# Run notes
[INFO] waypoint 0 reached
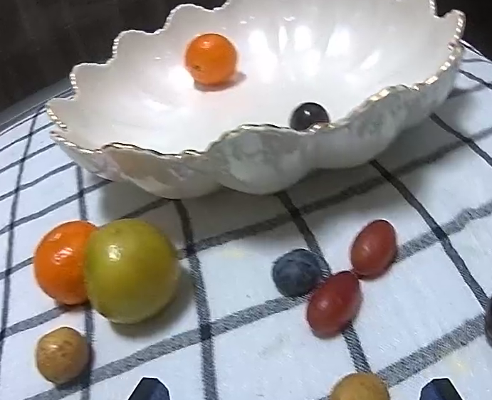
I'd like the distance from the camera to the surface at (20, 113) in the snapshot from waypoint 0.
718 mm

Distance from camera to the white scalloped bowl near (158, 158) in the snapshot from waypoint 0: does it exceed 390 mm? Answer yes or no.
no

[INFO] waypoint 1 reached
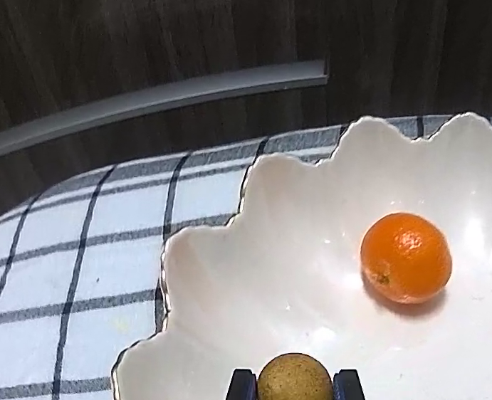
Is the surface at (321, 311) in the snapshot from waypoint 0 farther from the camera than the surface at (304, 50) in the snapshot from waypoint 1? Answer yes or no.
no

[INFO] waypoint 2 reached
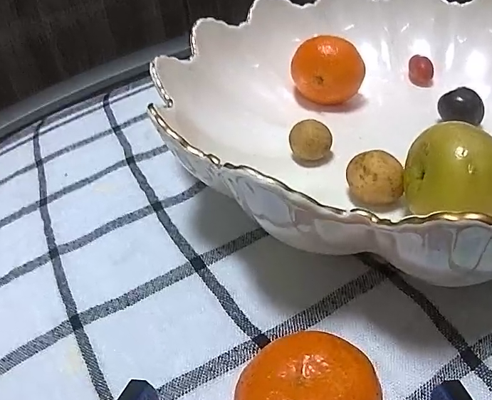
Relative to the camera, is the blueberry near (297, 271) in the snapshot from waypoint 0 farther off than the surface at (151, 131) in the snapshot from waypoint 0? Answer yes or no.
no

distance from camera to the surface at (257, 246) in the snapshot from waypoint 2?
198 mm

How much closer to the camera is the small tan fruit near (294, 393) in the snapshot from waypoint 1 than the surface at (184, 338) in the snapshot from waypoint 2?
58 mm

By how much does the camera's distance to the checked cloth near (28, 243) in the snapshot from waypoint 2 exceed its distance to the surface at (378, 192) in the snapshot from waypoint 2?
36 mm

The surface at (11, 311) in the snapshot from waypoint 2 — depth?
186 mm

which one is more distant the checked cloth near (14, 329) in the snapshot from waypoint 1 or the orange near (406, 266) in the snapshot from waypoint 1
the checked cloth

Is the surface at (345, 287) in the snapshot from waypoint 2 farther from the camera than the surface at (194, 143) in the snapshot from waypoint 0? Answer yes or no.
no

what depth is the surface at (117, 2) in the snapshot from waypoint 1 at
496 mm

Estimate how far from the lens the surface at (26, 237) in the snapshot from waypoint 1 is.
301 mm

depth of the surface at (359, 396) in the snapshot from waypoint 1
99 mm

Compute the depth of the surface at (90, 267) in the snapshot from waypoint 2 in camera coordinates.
202 mm

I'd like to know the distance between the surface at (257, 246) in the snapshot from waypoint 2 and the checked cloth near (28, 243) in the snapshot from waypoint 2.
130 mm

